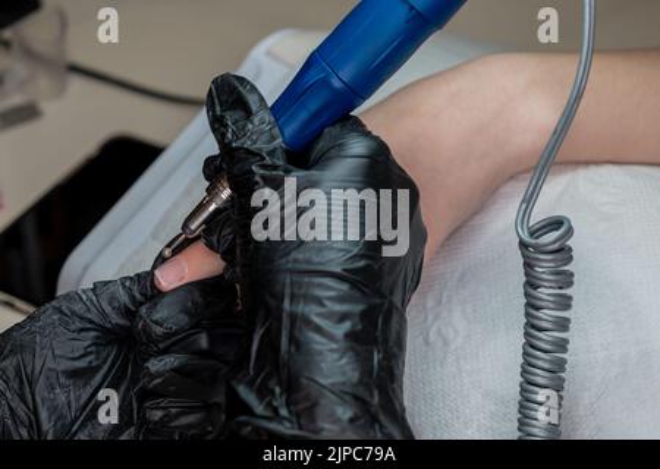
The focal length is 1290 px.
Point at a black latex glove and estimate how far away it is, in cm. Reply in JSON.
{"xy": [313, 280], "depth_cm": 51.8}
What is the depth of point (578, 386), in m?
0.594
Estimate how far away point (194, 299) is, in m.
0.592
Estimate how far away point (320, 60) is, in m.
0.536
